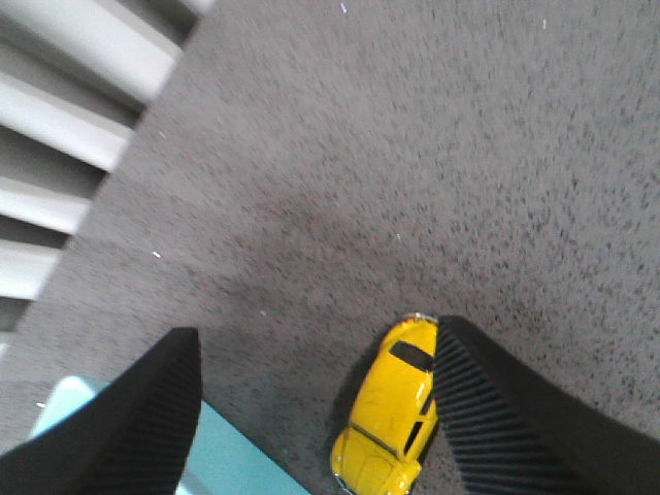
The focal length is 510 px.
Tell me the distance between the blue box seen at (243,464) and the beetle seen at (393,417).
103 mm
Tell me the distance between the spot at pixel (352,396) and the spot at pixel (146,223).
247 mm
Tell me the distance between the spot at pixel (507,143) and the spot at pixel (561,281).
93 mm
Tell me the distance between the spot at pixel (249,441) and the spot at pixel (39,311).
272 mm
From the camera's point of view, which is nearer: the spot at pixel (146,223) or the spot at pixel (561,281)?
the spot at pixel (561,281)
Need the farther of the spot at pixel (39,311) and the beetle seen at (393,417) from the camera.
the spot at pixel (39,311)
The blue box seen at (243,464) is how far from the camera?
316 mm
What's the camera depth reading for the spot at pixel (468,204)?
331 mm
